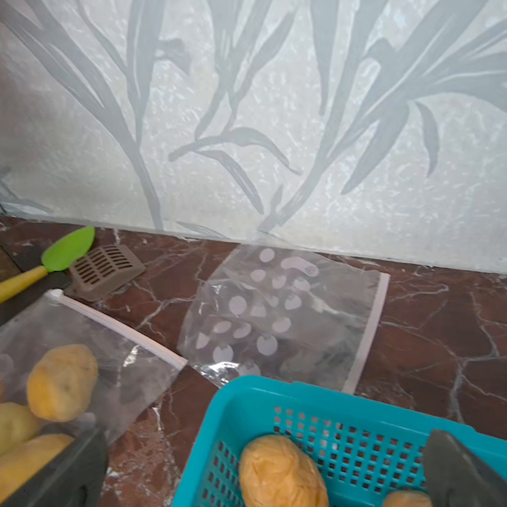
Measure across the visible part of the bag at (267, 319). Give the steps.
Physical size ≈ 23.6 cm
Opposite edges: (194, 301), (370, 345)
Apparent size = sqrt((370 - 194)^2 + (345 - 301)^2) = 181 px
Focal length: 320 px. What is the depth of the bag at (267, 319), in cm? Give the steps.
Distance = focal length * physical size / apparent size = 320 * 23.6 / 181 = 41.7 cm
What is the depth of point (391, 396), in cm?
36.9
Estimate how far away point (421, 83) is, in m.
0.38
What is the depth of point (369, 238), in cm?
52.8
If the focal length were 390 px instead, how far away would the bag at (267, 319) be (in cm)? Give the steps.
Distance = focal length * physical size / apparent size = 390 * 23.6 / 181 = 50.9 cm
